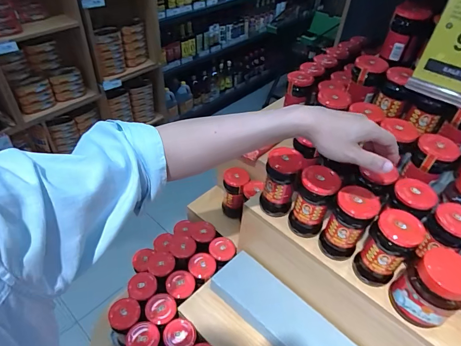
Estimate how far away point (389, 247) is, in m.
0.50
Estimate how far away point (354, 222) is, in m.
0.54
